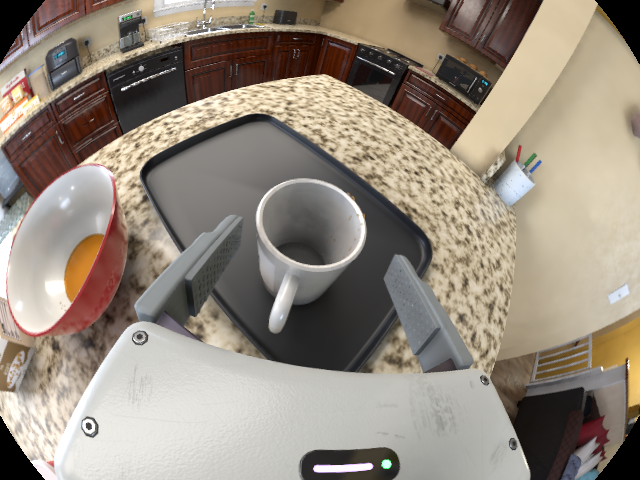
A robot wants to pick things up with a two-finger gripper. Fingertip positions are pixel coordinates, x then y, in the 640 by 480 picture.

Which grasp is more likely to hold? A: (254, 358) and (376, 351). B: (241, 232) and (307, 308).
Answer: B

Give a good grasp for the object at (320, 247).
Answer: [[247, 245], [358, 264]]

